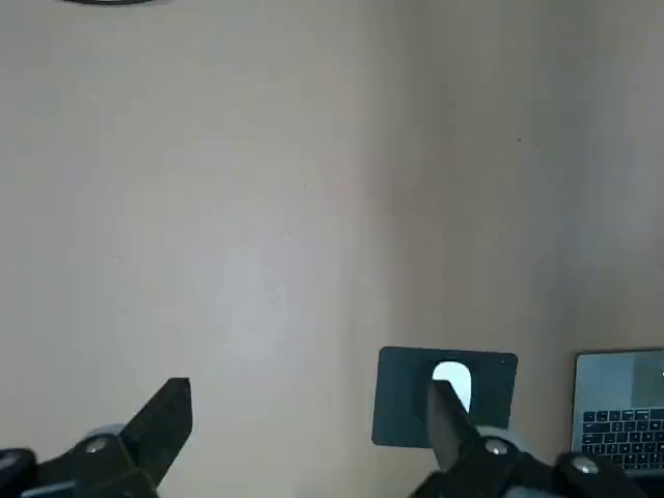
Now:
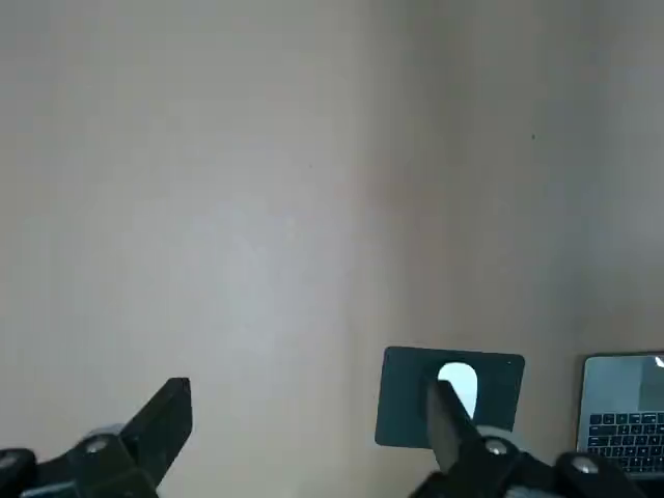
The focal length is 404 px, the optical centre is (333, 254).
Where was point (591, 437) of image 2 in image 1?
[585, 434]
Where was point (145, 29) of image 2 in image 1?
[147, 43]
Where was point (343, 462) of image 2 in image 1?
[342, 462]
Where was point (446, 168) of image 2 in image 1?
[437, 172]
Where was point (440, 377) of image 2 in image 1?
[436, 376]
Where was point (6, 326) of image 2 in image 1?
[12, 329]
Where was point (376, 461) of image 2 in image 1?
[375, 461]
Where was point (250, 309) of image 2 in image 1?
[249, 311]
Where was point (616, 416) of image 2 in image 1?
[610, 413]
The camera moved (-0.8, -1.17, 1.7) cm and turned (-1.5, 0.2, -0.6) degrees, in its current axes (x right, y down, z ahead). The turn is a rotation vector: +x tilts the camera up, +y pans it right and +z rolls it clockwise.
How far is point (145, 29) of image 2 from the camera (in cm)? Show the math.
Match in image 1: (147, 43)
Lens distortion: small
Corrected for the turn = (147, 43) rotated by (1.5, -0.2, 0.6) degrees = (145, 27)
Shift in y = 27 - 29 = -2 px, too small to triangulate
Estimated depth ≈ 50.2 cm
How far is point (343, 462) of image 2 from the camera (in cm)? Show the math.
Match in image 1: (342, 462)
Lens distortion: small
Corrected for the turn = (342, 462) rotated by (1.5, -0.2, 0.6) degrees = (338, 449)
Shift in y = 449 - 462 = -13 px
Pixels from centre = 449 - 254 = 195 px
Depth = (focal length · move down - pixels from centre · move ahead) / shift = (404 · (-1.17) - 195 · 1.7) / (-13) = (-472.68 - 331.5) / (-13) = -804.18 / (-13) = 61.9 cm
